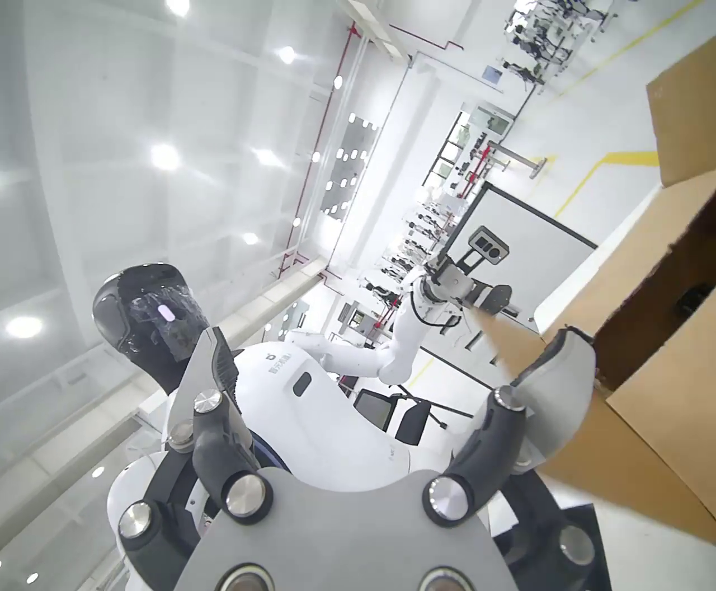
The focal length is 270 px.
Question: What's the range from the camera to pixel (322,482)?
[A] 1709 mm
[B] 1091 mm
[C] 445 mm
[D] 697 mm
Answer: C

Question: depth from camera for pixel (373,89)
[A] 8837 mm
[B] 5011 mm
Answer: B

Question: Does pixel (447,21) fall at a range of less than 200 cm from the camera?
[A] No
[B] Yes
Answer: A

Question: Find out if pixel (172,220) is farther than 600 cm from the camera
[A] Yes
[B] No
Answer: B

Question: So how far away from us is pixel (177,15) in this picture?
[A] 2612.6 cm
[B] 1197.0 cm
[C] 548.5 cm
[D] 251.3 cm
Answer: D

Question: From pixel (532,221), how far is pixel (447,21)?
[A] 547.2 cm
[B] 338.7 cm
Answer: A

